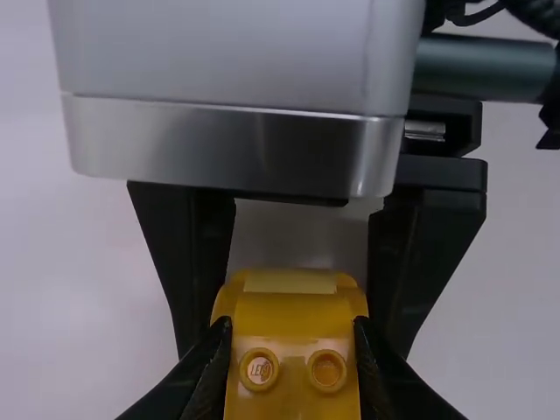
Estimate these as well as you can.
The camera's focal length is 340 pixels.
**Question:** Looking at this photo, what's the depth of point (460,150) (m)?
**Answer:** 0.100 m

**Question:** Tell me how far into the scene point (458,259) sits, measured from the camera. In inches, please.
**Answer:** 3.8 in

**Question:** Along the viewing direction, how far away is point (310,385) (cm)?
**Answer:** 8.2 cm

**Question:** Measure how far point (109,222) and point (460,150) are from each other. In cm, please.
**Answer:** 16.1 cm

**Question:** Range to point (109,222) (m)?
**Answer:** 0.173 m

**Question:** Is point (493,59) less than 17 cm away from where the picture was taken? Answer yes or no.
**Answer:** yes

